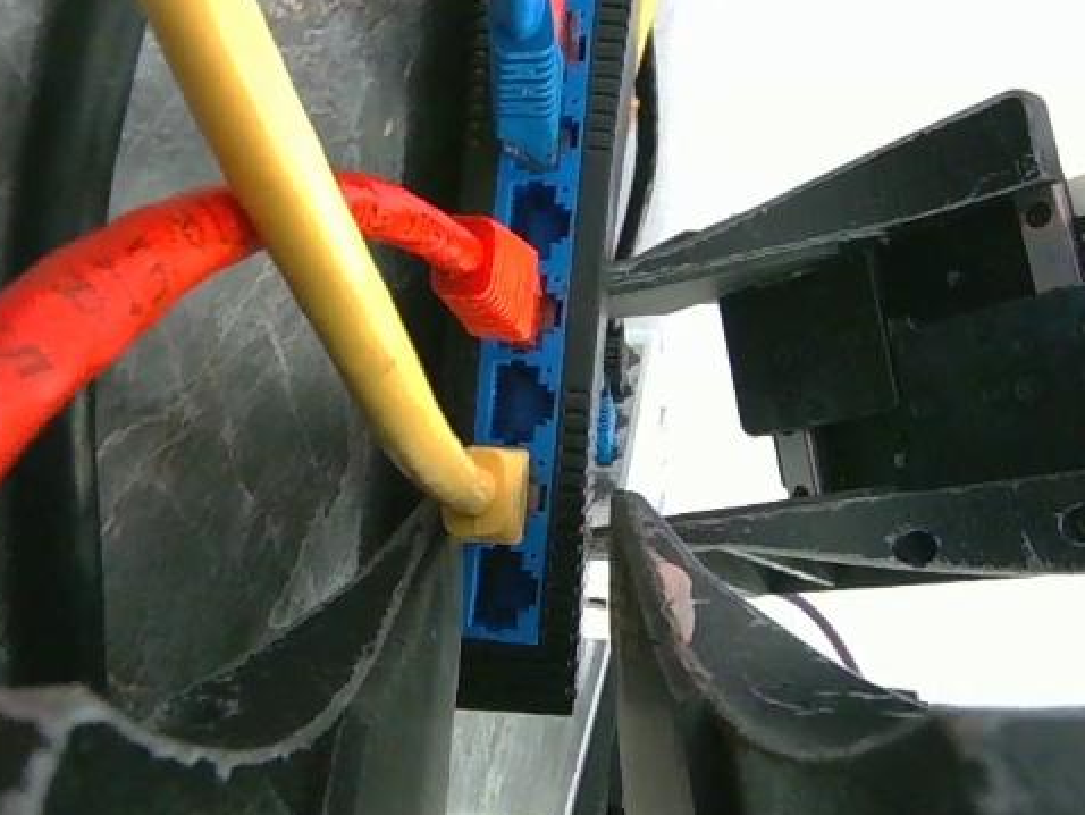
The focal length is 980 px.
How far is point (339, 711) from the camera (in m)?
0.071
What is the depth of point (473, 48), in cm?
18.6
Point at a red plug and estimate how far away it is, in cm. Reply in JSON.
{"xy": [491, 293], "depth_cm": 12.6}
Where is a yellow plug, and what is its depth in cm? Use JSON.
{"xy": [498, 525], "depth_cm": 13.3}
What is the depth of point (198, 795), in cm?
4.4
